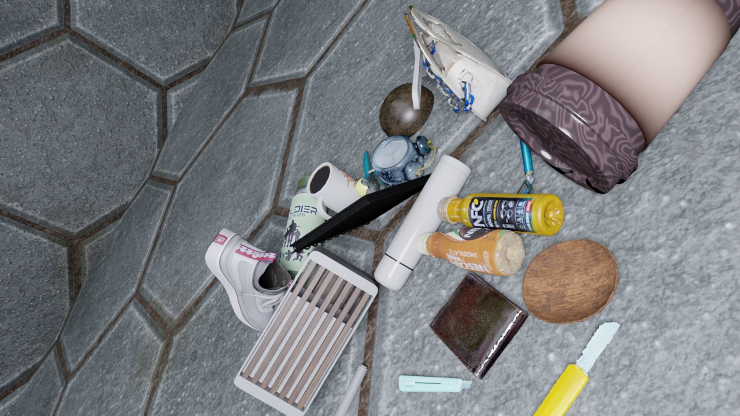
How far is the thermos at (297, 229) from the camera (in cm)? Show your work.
Edge pixels: (308, 175), (288, 272)
Physical span across the view ≈ 19.8 cm
Span in pixels = √((308 − 288)² + (272 − 175)²) = 99 px
Focal length ≈ 530 px
Depth = focal length × physical span ÷ span in pixels = 530 × 19.8 ÷ 99 = 106.0 cm
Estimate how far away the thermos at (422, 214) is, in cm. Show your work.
Edge pixels: (458, 159), (383, 286)
Physical span across the view ≈ 23.0 cm
Span in pixels = √((458 − 383)² + (286 − 159)²) = 147 px
Depth = focal length × physical span ÷ span in pixels = 530 × 23.0 ÷ 147 = 82.9 cm
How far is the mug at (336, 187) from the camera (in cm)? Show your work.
Edge pixels: (317, 167), (345, 208)
Physical span across the view ≈ 9.5 cm
Span in pixels = √((345 − 317)² + (208 − 167)²) = 50 px
Depth = focal length × physical span ÷ span in pixels = 530 × 9.5 ÷ 50 = 100.7 cm
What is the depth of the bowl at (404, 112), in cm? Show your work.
Edge pixels: (380, 110), (432, 110)
Physical span across the view ≈ 10.1 cm
Span in pixels = 432 − 380 = 52 px
Depth = focal length × physical span ÷ span in pixels = 530 × 10.1 ÷ 52 = 102.9 cm
